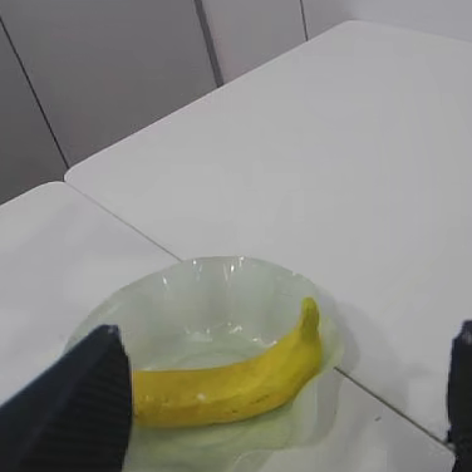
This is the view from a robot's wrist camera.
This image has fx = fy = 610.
Q: Tell me the along-axis distance from the gripper's tips to the banana. Use cm. Just the number.
A: 26.0
Q: What translation, sideways and vertical only, points the jaws at the banana? Use cm. Just the number. Positive means right and up.
A: [-3.4, -23.7]
